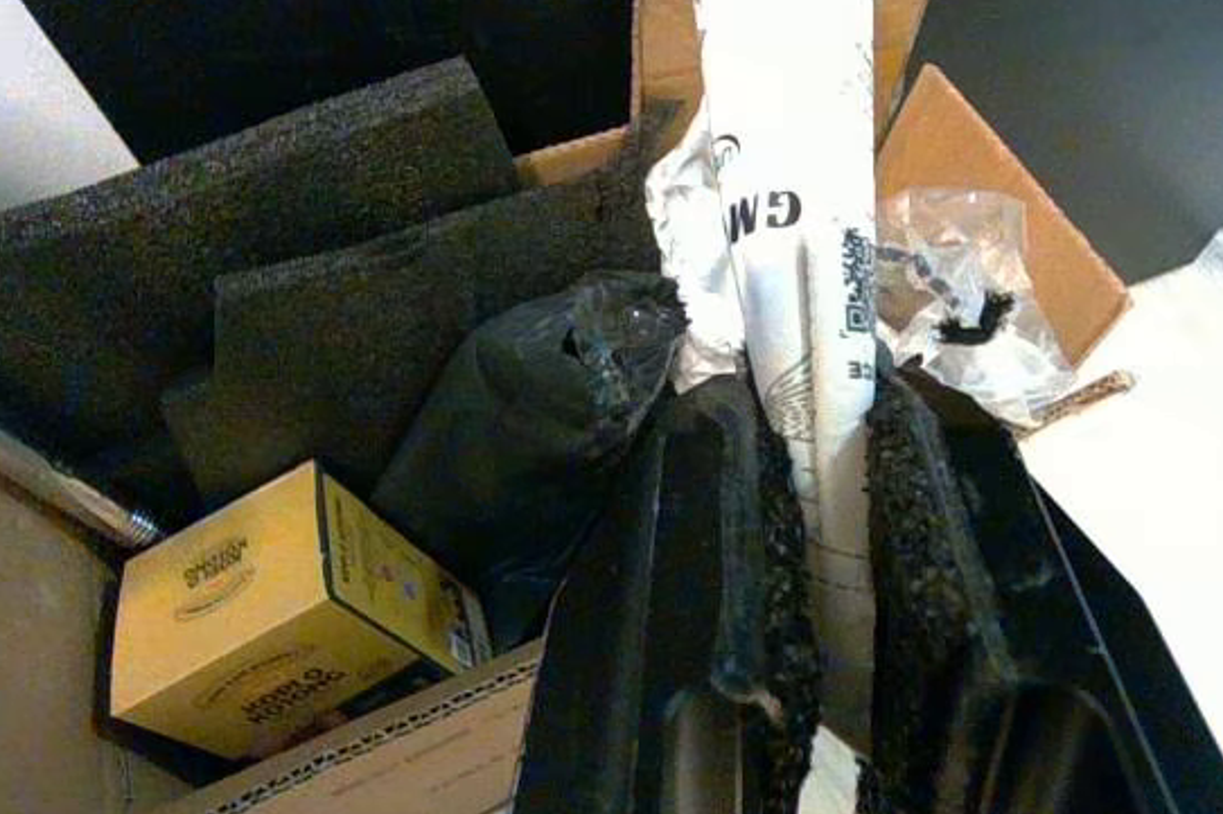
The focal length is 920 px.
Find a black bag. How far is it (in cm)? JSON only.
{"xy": [522, 434], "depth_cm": 41.6}
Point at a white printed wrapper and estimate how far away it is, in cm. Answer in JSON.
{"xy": [777, 172], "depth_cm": 8.6}
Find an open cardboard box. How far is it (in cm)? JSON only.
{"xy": [980, 172], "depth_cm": 45.2}
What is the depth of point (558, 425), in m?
0.419
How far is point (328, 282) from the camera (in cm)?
36.1
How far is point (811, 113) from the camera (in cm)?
8.6
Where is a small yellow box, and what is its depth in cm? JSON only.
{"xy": [280, 603], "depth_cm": 36.6}
